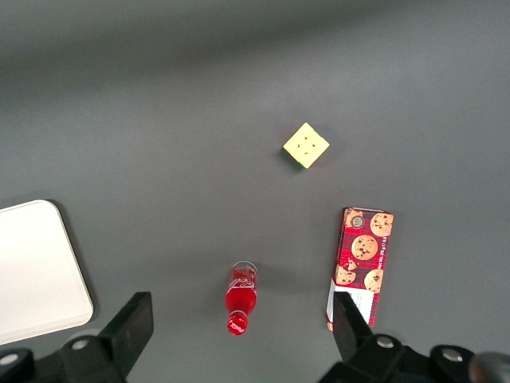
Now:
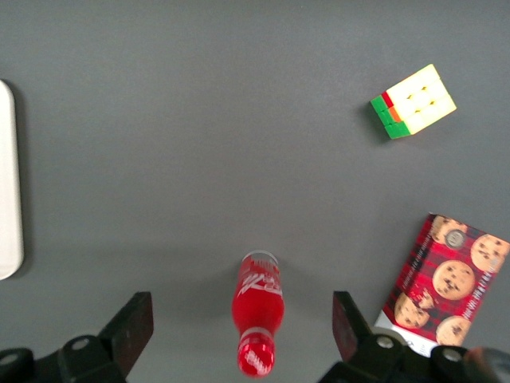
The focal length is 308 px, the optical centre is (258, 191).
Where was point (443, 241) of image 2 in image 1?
[350, 225]
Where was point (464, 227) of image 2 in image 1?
[360, 213]
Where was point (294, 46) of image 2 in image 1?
[223, 126]
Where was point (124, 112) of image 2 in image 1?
[128, 197]
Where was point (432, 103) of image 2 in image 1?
[313, 145]
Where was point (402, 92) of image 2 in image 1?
[294, 143]
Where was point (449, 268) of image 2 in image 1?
[359, 241]
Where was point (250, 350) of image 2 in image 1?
[233, 322]
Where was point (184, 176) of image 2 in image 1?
[178, 227]
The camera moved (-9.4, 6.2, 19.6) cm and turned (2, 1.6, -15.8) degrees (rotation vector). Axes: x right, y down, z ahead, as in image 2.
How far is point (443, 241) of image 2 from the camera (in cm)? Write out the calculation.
Match in image 1: (350, 225)
Lens distortion: small
Corrected for the turn = (350, 225) rotated by (-2, -1.6, 15.8) degrees = (327, 258)
Disparity in x = 327 - 443 = -116 px
Pixels from centre = 327 - 258 = 69 px
Depth = (focal length × move right - pixels from centre × move ahead) / disparity = (308 × (-9.4) - 69 × 19.6) / (-116) = (-2895.2 - 1352.4) / (-116) = -4247.6 / (-116) = 36.6 cm
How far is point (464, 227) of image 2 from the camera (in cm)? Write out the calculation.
Match in image 1: (360, 213)
Lens distortion: small
Corrected for the turn = (360, 213) rotated by (-2, -1.6, 15.8) degrees = (340, 249)
Disparity in x = 340 - 464 = -124 px
Pixels from centre = 340 - 258 = 82 px
Depth = (focal length × move right - pixels from centre × move ahead) / disparity = (308 × (-9.4) - 82 × 19.6) / (-124) = (-2895.2 - 1607.2) / (-124) = -4502.4 / (-124) = 36.3 cm
